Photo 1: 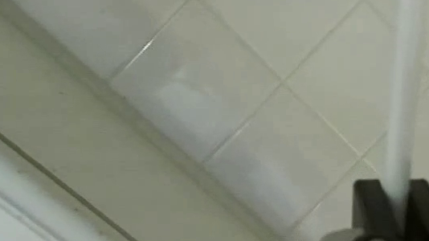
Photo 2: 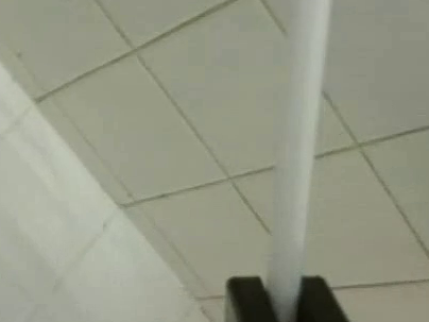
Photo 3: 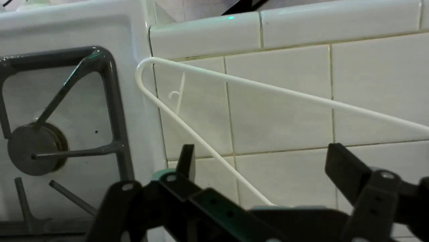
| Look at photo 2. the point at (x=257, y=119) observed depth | 501 millimeters |
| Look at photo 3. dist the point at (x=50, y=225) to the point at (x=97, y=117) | 170 millimeters |
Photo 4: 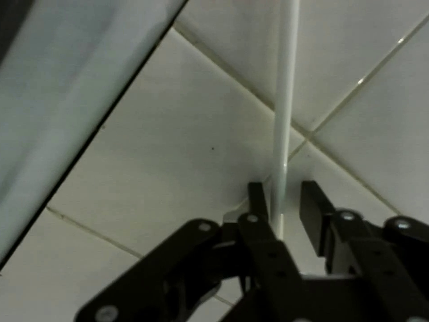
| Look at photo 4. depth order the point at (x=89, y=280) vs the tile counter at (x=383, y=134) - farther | the point at (x=89, y=280) |
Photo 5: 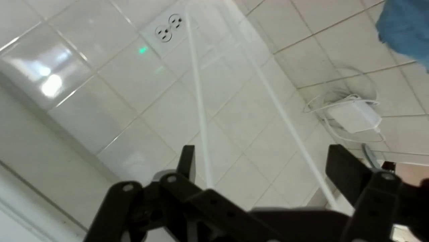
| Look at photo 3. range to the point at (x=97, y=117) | 296 millimeters |
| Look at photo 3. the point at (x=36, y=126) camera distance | 301 millimeters |
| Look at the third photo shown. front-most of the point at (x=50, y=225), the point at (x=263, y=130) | the point at (x=263, y=130) |
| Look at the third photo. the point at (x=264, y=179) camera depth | 284 millimeters |
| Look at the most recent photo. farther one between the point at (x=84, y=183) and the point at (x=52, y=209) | the point at (x=84, y=183) |
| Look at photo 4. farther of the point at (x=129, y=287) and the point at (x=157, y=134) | the point at (x=157, y=134) |
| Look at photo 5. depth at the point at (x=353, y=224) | 77 millimeters |
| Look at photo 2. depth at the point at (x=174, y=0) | 474 millimeters |
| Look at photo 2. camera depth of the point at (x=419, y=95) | 428 millimeters |
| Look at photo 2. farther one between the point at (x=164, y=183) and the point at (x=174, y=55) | the point at (x=164, y=183) |
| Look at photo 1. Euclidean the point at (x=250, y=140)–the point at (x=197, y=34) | 110 millimeters |
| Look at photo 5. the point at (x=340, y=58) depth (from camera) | 484 millimeters |
